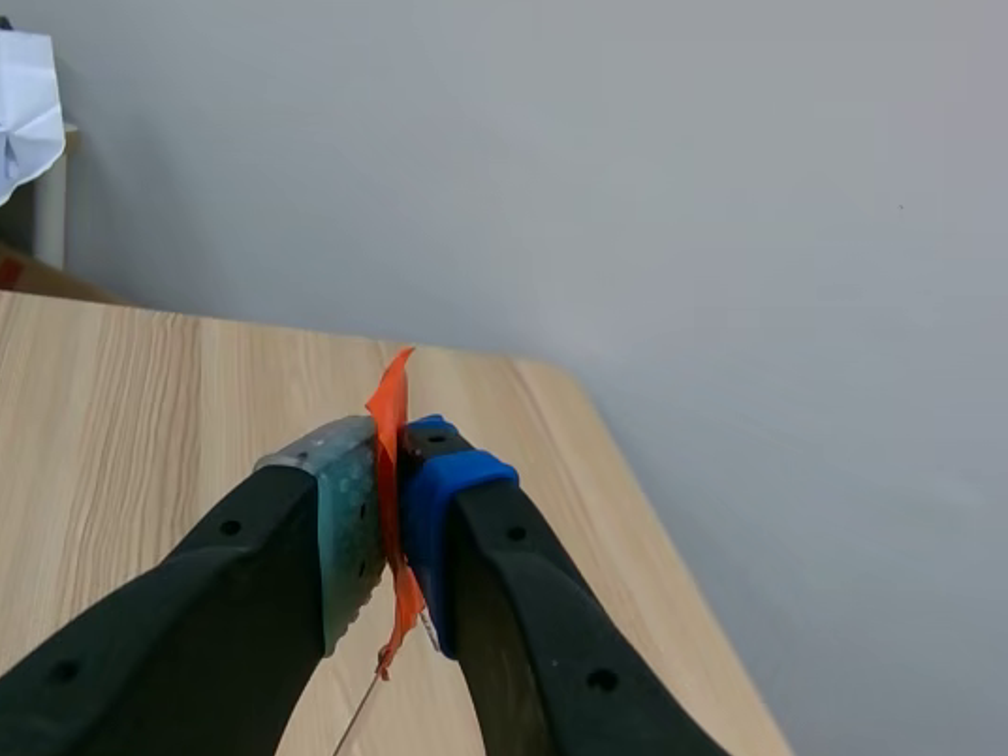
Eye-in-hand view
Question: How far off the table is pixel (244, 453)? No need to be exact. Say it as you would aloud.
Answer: Zero centimetres

